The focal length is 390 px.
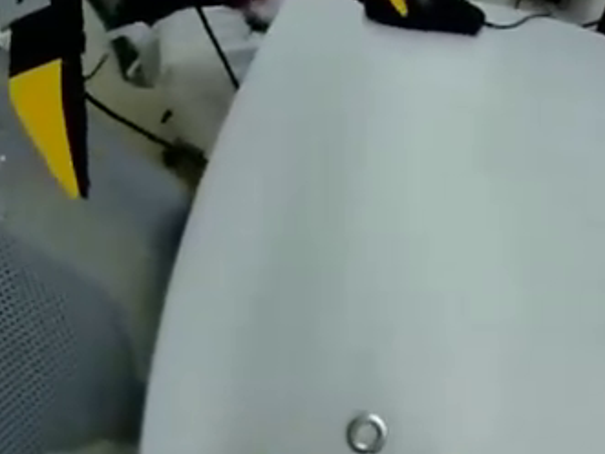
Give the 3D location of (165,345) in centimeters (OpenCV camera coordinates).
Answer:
(-7.5, 6.0, 19.4)

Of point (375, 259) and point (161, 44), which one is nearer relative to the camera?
point (375, 259)

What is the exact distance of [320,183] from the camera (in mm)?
230

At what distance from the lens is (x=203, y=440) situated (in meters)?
0.164

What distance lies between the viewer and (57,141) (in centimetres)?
10.8

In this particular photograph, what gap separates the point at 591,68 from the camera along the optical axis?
0.274 m

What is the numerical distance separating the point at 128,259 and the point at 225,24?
2.321 ft

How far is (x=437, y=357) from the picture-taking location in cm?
16.9

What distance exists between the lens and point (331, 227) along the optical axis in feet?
0.700

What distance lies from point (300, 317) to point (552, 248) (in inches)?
5.81

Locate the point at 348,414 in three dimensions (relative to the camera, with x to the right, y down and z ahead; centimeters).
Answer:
(2.0, 8.5, 16.1)

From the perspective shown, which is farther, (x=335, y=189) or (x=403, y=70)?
(x=403, y=70)

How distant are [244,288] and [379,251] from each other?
0.243ft

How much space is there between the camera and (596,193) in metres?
0.204

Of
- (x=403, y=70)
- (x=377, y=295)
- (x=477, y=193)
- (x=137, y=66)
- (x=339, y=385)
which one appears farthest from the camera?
(x=137, y=66)

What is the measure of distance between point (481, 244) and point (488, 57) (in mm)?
189

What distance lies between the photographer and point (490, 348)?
6.55 inches

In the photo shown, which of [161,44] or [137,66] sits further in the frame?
[137,66]

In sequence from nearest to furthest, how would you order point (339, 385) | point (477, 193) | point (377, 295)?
1. point (339, 385)
2. point (377, 295)
3. point (477, 193)

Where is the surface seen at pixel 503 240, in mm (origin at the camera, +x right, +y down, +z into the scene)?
(110, 4, 195)

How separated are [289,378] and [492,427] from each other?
3.96 inches

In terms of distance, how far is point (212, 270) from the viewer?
0.693 feet
